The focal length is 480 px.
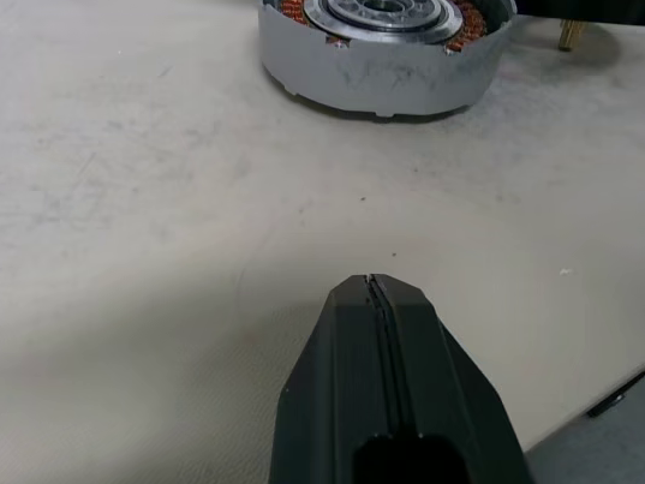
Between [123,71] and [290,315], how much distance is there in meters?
0.13

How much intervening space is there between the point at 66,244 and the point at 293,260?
2.29 inches

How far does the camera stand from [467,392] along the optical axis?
0.211 ft

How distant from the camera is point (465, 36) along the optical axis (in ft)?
0.54

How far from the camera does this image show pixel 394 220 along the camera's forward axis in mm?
131

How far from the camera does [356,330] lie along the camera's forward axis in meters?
0.07

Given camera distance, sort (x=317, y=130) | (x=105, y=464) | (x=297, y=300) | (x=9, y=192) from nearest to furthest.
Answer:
(x=105, y=464) < (x=297, y=300) < (x=9, y=192) < (x=317, y=130)

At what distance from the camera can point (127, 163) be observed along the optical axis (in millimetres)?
143

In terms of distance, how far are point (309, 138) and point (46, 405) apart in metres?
0.10

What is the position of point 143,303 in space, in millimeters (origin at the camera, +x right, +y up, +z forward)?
(-42, -14, 109)

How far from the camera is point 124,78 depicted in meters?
0.17

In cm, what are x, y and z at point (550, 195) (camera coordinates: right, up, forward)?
(6.9, 1.4, 14.2)

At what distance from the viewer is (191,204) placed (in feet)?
0.43

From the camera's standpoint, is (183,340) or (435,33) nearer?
(183,340)

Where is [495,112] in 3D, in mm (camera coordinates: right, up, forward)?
(63, 48, 173)

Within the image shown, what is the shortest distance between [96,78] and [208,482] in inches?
5.92

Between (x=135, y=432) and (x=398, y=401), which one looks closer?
(x=398, y=401)

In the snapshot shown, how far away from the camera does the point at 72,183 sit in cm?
13.6

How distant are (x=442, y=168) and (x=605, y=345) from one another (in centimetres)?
6.8

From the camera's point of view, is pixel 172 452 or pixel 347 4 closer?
pixel 172 452

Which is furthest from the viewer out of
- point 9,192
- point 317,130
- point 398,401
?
point 317,130

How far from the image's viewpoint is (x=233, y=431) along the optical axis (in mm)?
90

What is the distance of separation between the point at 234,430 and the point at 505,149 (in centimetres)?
12.3
